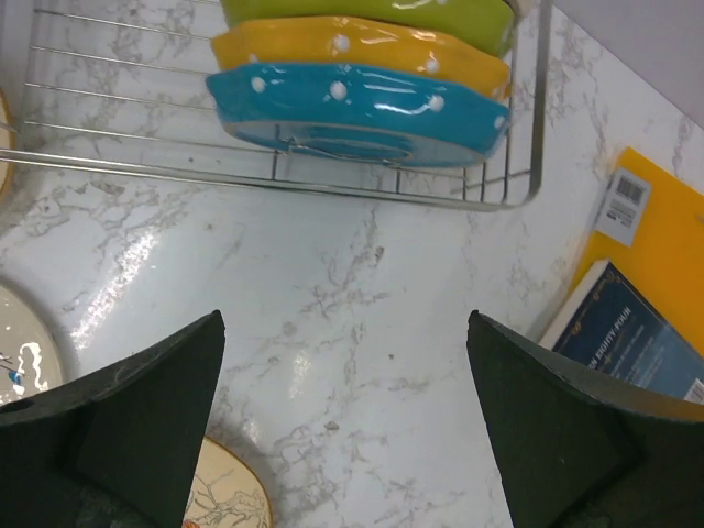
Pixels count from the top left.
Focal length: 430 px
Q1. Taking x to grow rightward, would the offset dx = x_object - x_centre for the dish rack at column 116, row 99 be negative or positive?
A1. negative

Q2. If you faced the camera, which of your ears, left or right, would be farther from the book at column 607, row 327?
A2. right

